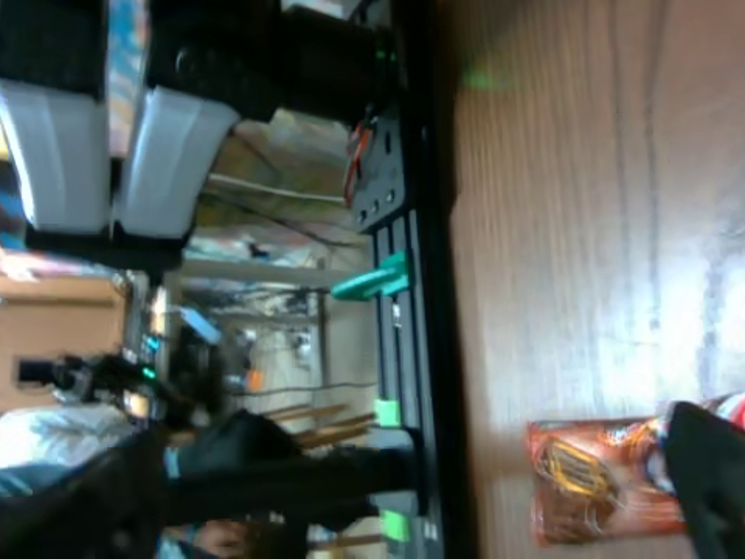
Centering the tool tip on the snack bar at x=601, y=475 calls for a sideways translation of 78 millimeters right.
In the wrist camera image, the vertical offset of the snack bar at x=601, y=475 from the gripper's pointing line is 81 millimeters down.
